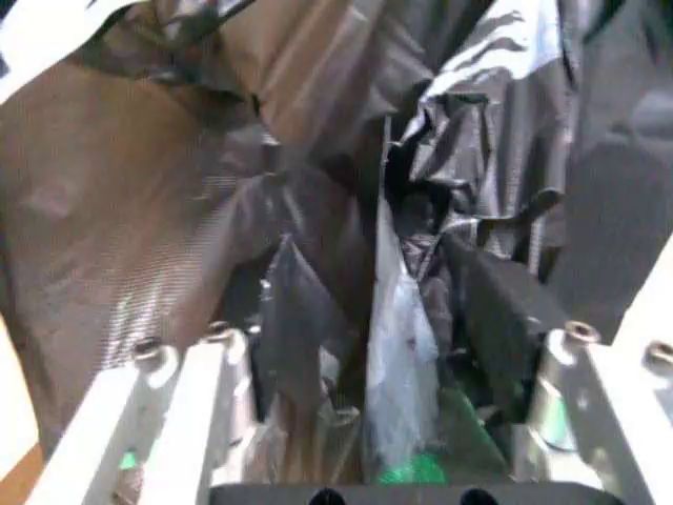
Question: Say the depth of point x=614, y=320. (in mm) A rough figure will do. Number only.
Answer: 290

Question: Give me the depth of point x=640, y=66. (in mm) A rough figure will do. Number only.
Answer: 221

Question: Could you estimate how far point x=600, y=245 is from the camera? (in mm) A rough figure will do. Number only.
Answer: 269

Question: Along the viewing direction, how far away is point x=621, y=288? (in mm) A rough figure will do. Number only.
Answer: 283

